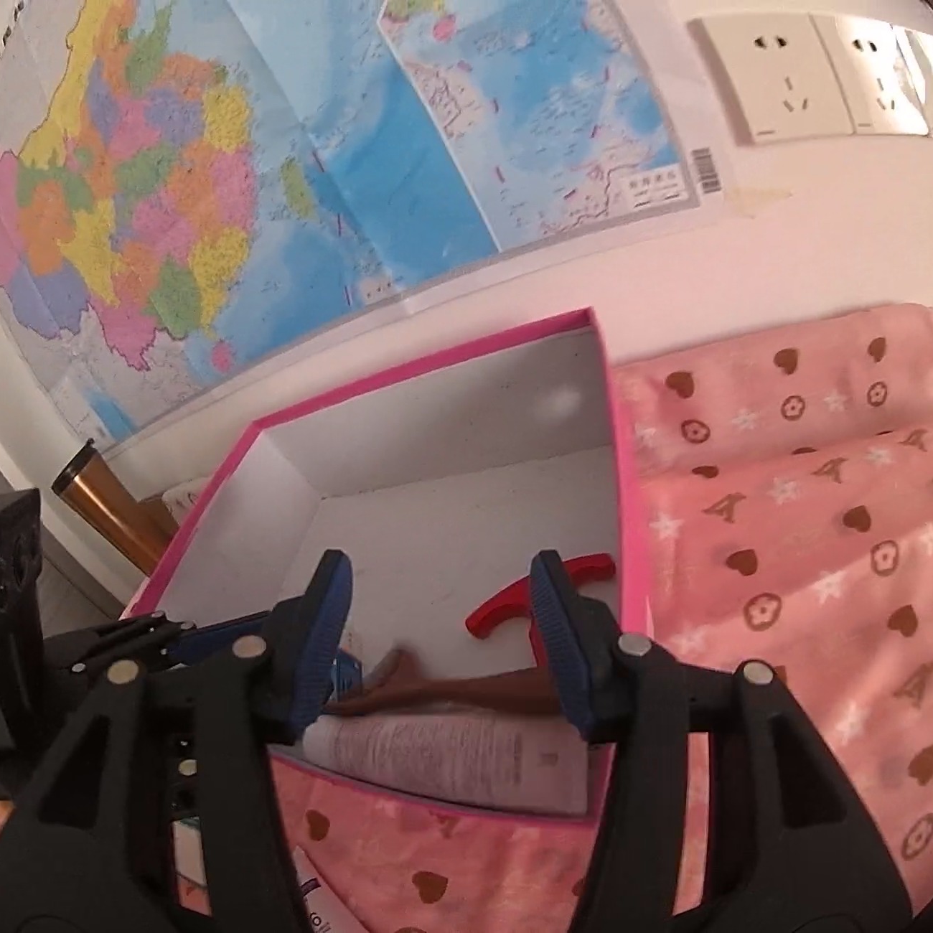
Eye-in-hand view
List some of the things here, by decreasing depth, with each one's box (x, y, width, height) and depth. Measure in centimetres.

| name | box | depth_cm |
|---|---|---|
| brown tumbler | [52, 441, 118, 135] | 40.2 |
| red plastic tool | [465, 553, 151, 114] | 22.3 |

